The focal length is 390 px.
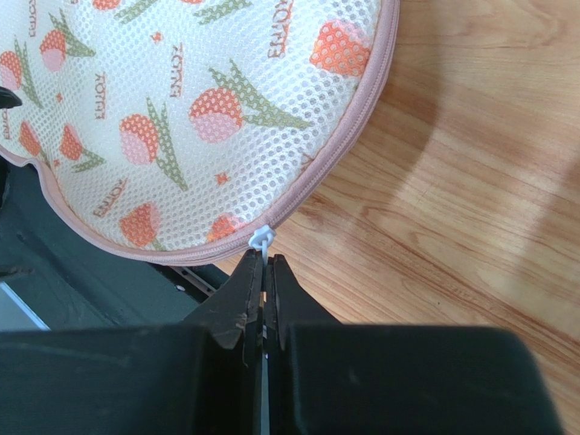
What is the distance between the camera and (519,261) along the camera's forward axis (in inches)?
6.30

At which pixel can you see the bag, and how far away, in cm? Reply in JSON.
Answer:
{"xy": [177, 99], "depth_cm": 16.2}

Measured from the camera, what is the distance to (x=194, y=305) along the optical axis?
0.244 m

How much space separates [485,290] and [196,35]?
0.160 m

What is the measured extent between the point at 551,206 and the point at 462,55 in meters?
0.068

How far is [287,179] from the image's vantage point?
0.137m

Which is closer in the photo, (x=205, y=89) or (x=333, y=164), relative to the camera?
(x=333, y=164)

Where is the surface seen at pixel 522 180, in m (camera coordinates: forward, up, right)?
(0.155, 0.014, 0.090)

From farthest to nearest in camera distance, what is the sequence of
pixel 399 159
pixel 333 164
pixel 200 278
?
1. pixel 200 278
2. pixel 399 159
3. pixel 333 164

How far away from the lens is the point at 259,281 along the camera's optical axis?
11.0 centimetres

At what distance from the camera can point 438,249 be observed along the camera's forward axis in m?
0.173

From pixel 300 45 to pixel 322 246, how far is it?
0.323ft

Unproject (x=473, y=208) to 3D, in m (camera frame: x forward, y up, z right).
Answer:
(0.165, 0.004, 0.076)

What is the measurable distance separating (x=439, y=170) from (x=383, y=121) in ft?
0.106

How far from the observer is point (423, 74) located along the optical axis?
0.543 ft

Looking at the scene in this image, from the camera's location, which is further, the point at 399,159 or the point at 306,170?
the point at 399,159

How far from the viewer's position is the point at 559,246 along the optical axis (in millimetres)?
153

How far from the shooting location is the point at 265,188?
0.461 feet
